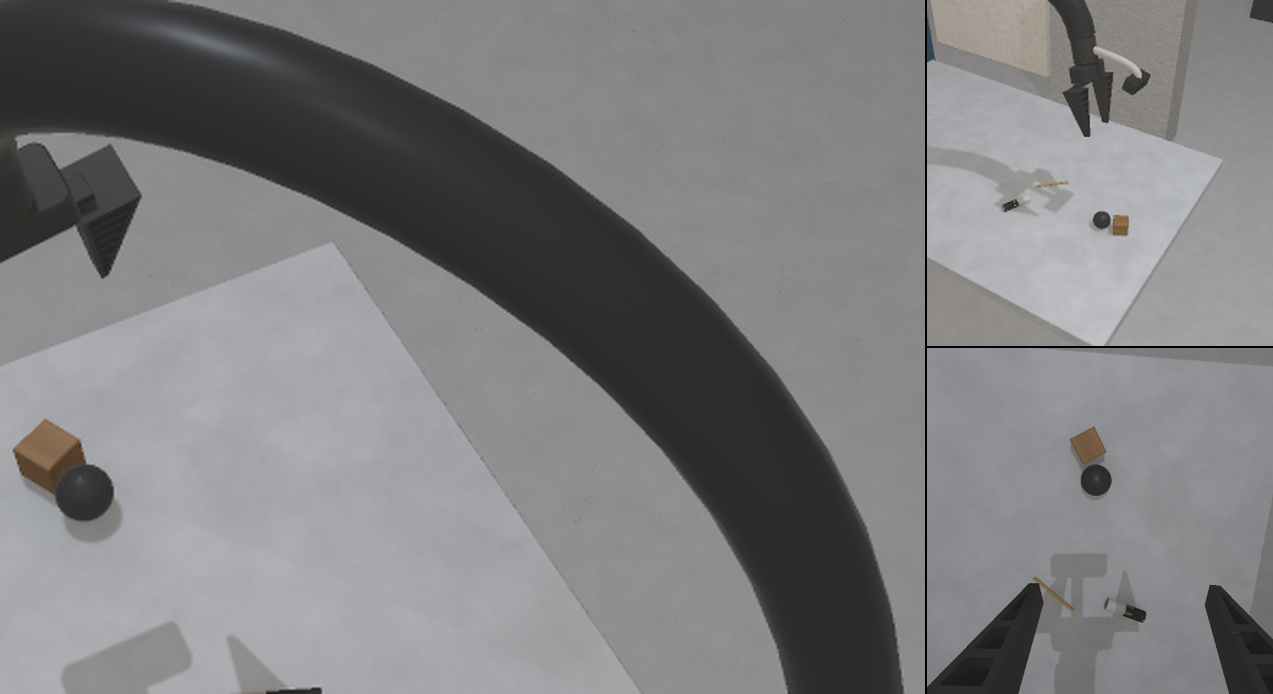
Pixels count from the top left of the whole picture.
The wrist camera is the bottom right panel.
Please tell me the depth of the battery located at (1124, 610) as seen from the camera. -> about 0.389 m
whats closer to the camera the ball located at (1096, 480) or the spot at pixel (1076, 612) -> the ball located at (1096, 480)
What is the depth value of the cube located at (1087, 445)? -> about 0.308 m
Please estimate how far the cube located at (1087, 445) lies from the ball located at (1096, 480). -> about 0.041 m
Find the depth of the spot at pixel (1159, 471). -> about 0.354 m
